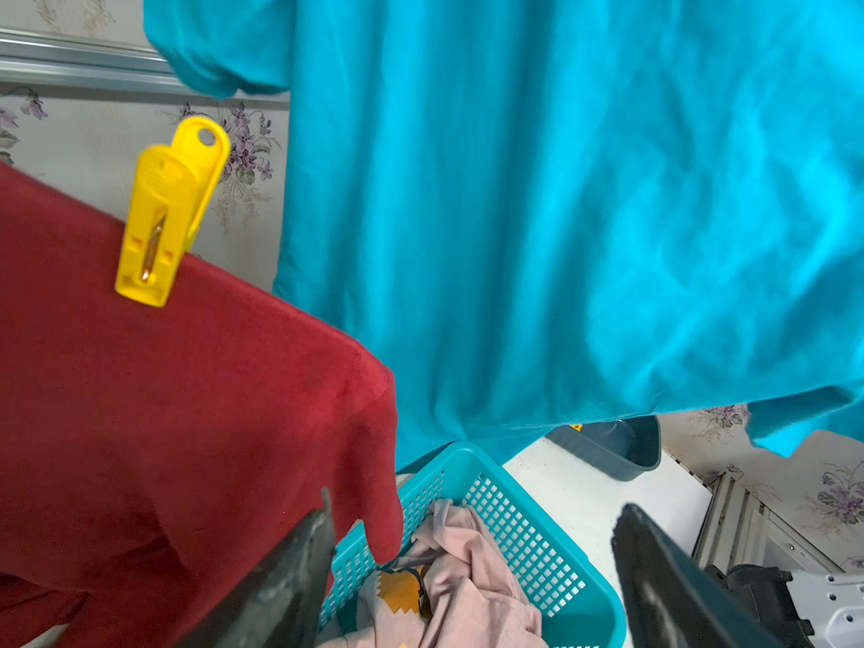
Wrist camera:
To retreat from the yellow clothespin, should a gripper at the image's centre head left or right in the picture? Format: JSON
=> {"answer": "right"}
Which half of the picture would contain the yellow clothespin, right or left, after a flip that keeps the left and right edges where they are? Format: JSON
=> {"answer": "left"}
